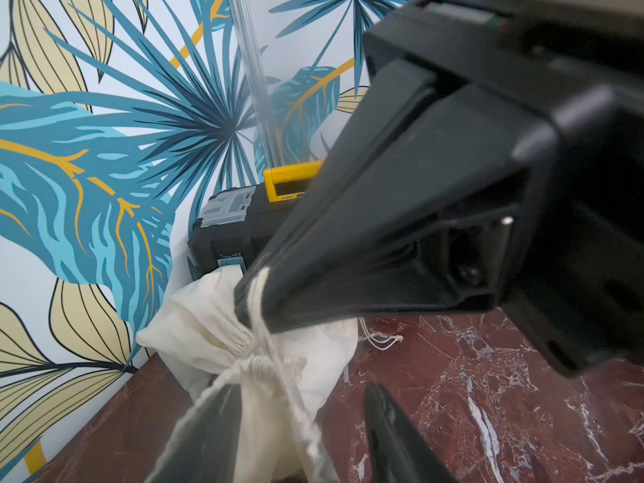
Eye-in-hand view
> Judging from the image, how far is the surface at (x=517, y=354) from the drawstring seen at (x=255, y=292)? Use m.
About 0.478m apart.
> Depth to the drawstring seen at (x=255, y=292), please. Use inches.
Around 3.1in.
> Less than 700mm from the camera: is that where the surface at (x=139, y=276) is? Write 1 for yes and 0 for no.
1
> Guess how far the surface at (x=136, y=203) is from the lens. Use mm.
I'd estimate 448mm.
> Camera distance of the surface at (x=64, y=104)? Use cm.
Depth: 34.6cm.
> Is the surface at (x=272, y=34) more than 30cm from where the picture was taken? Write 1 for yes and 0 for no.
1
